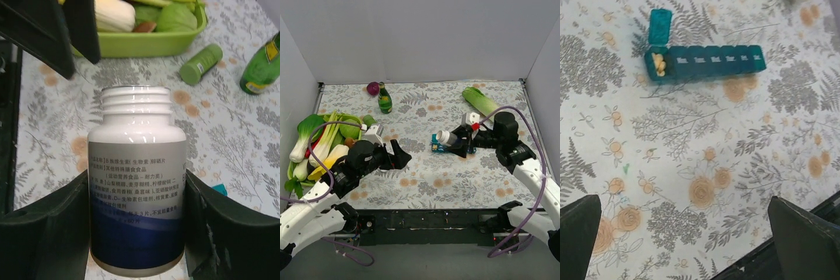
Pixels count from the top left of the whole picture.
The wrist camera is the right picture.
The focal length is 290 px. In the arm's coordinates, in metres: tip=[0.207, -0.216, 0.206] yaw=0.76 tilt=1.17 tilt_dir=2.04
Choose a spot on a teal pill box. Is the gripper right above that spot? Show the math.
Teal pill box: pixel (704, 62)
Where the gripper would land: (583, 215)
Gap right in the image ≈ 0.132 m
Gap up in the image ≈ 0.204 m
Image right, in the arm's axes = (cos(yaw), sin(yaw)) = (cos(0.76), sin(0.76)) = (0.725, 0.689)
Image up, in the arm's axes = (-sin(yaw), cos(yaw)) = (-0.689, 0.725)
Move = gap right × image right + gap up × image up = 0.132 × (0.725, 0.689) + 0.204 × (-0.689, 0.725) = (-0.045, 0.239) m
New position = tip + move = (0.207, -0.216) + (-0.045, 0.239) = (0.162, 0.023) m
Distance to move = √((-0.045)² + 0.239²) = 0.243 m
Lined up (within 0.02 m)? 0.243 ≥ 0.02, so no
